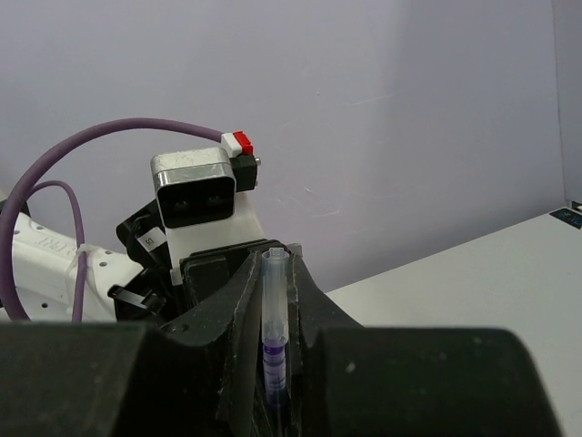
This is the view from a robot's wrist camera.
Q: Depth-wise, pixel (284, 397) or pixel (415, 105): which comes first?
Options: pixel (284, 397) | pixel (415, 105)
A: pixel (284, 397)
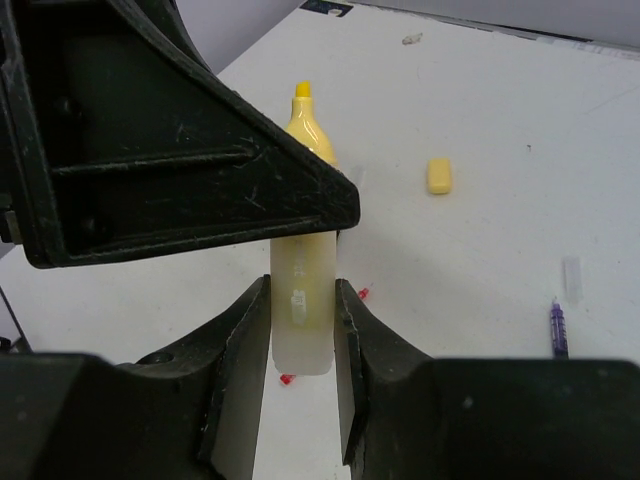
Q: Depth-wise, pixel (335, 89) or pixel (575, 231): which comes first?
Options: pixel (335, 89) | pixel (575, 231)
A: pixel (575, 231)
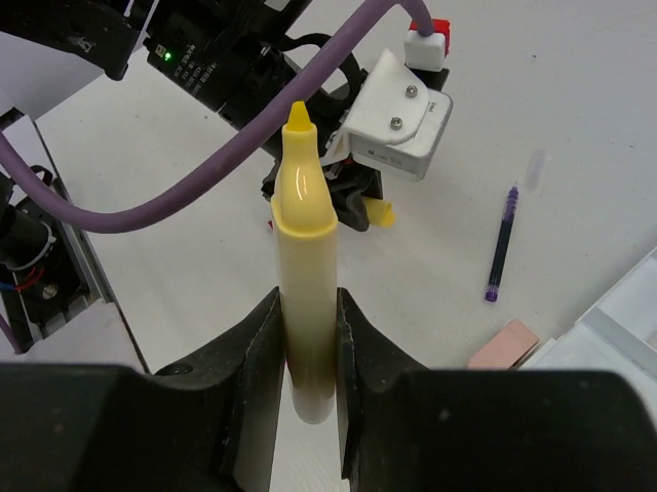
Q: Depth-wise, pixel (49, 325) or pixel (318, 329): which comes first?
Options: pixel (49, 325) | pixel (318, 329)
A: pixel (318, 329)
